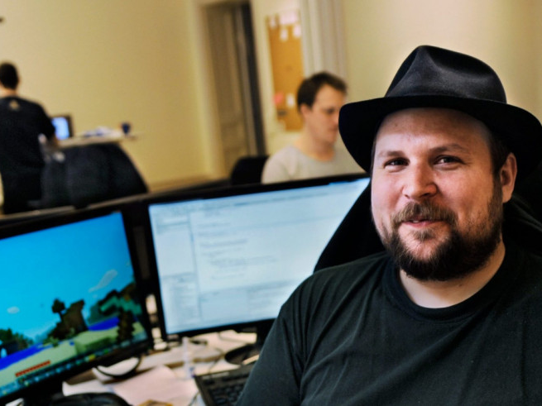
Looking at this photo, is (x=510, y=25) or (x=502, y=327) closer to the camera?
(x=502, y=327)

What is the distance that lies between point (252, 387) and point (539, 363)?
52 cm

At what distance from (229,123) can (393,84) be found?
7.02 meters

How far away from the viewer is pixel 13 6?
690cm

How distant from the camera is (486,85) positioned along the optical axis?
112 cm

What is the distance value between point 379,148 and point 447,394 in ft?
1.47

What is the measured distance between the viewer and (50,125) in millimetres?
5561

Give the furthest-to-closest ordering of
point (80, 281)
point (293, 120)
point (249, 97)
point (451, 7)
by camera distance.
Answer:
1. point (249, 97)
2. point (293, 120)
3. point (451, 7)
4. point (80, 281)

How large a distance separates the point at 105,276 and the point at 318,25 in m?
2.29

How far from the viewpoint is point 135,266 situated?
5.23 ft

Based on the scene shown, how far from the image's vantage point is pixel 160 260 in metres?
1.60

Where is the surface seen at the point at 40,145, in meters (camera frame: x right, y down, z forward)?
(-1.96, -0.49, 5.60)

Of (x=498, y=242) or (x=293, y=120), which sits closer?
(x=498, y=242)

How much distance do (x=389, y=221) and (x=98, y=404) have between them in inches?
32.7

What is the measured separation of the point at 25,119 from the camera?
5379 millimetres

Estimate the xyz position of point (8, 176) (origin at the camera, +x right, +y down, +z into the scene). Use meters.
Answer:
(-2.16, -0.22, 5.41)

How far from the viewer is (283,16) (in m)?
6.31

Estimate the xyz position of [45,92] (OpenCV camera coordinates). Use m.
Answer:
(-2.44, -1.20, 7.10)

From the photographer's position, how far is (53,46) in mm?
7157

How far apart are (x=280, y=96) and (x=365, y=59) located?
3.26 metres

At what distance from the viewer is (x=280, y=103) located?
21.8ft

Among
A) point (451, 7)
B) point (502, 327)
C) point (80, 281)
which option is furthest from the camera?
point (451, 7)

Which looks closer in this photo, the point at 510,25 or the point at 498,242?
the point at 498,242
